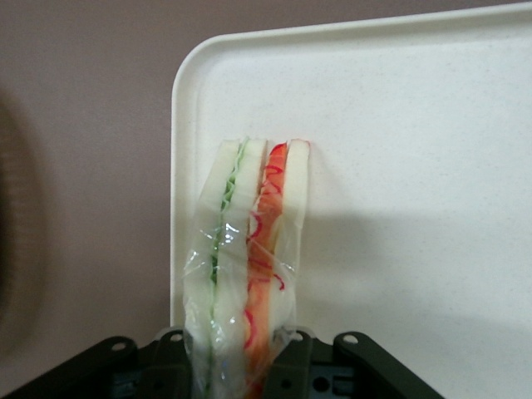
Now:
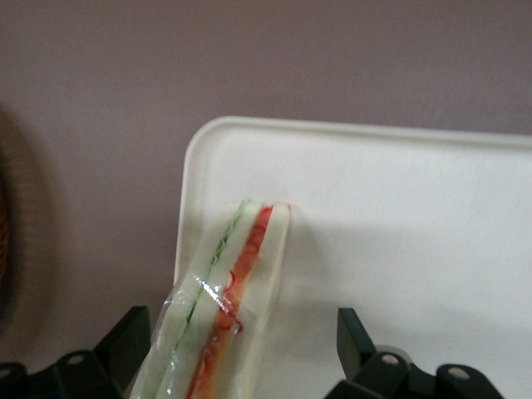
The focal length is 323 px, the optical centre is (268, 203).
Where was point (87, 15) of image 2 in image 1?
out of view
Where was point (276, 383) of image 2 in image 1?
hidden
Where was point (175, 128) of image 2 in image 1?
[159, 64]
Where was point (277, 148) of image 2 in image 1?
[278, 68]
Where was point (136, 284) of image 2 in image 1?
[133, 251]
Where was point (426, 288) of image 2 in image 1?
[477, 216]
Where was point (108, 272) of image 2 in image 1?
[102, 241]
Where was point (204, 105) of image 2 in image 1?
[188, 32]
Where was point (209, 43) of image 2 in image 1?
out of view
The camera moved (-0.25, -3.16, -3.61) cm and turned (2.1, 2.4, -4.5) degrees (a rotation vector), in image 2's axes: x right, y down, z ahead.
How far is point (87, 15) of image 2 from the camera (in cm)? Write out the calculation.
Same point in image 1: out of view, so can't triangulate
Estimated depth ≈ 27.1 cm
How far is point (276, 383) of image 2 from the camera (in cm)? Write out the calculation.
Same point in image 1: hidden, so can't triangulate
Estimated depth ≈ 23.1 cm
